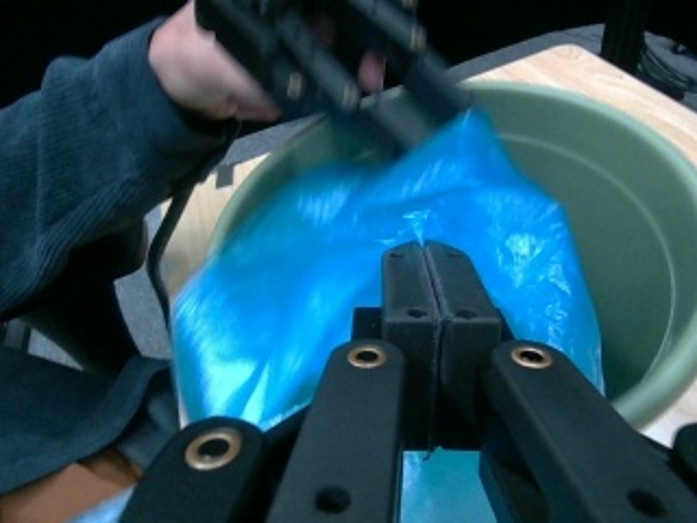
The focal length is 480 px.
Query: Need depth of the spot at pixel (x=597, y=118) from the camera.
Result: 23.0 cm
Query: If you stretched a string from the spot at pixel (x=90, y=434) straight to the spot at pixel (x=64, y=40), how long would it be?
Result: 100.8 cm
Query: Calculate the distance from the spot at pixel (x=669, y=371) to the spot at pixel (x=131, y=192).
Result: 30.4 cm
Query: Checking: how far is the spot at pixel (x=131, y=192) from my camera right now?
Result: 31.2 cm
